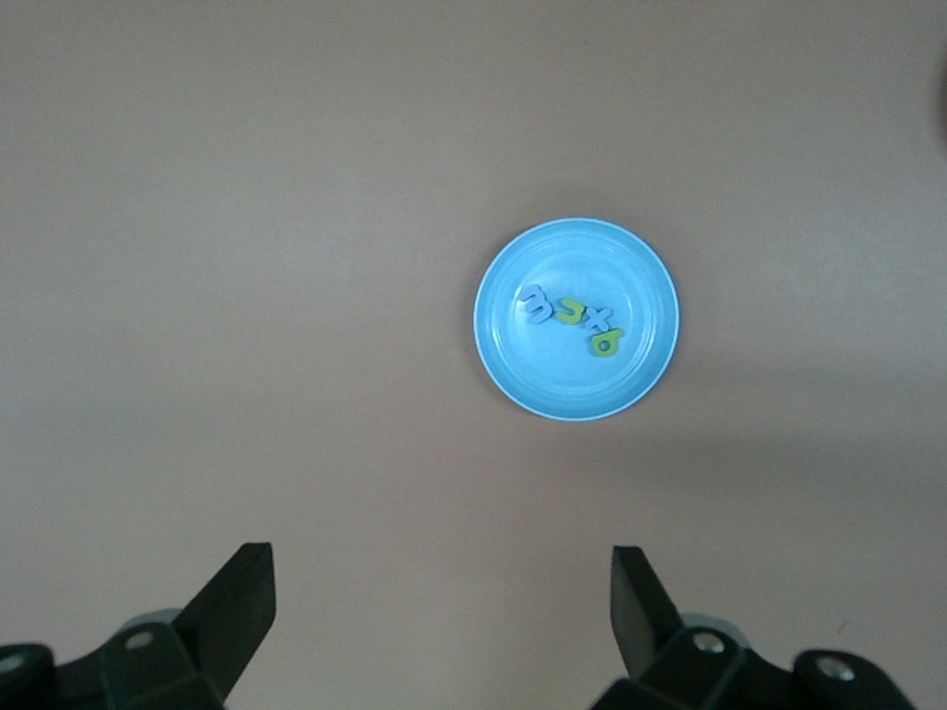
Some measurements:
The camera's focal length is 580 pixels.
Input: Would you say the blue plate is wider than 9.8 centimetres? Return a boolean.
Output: true
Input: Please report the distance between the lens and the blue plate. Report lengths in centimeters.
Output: 57.7
